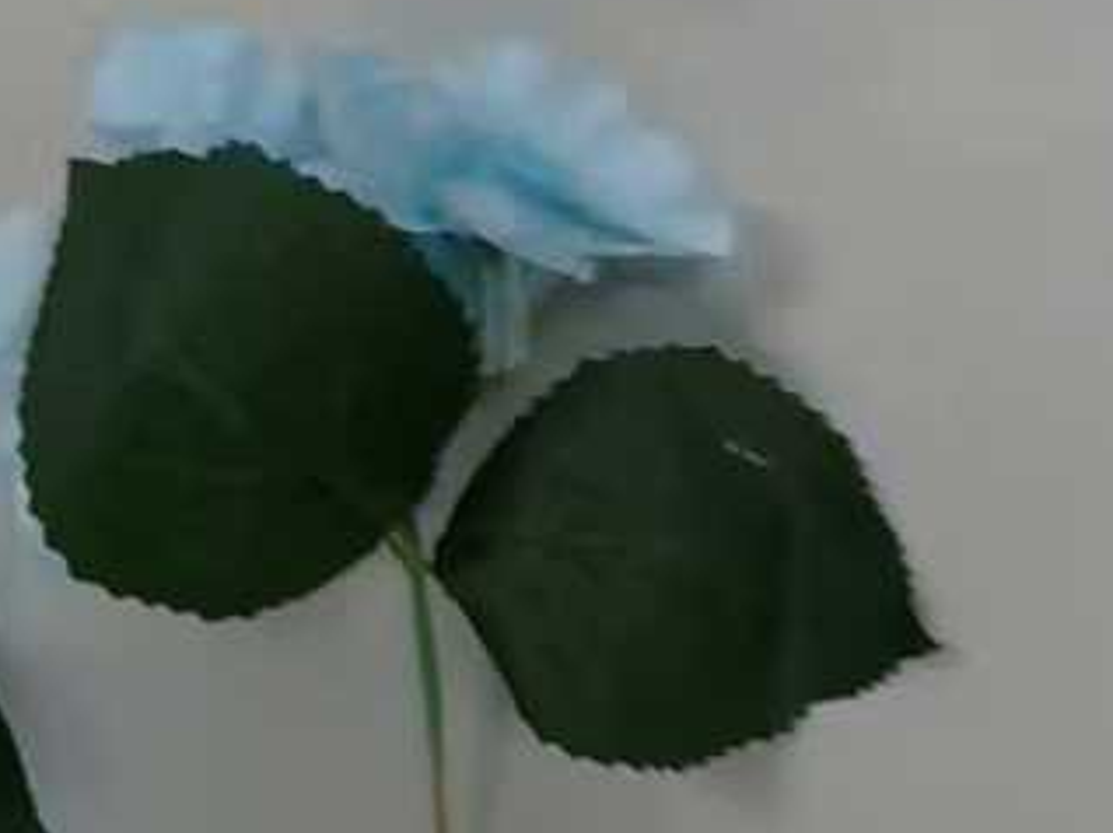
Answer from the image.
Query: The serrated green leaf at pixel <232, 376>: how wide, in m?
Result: about 0.081 metres
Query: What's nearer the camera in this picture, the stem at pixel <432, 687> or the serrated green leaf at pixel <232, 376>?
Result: the serrated green leaf
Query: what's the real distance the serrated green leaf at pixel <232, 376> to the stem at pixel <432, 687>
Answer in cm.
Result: about 11.0 centimetres
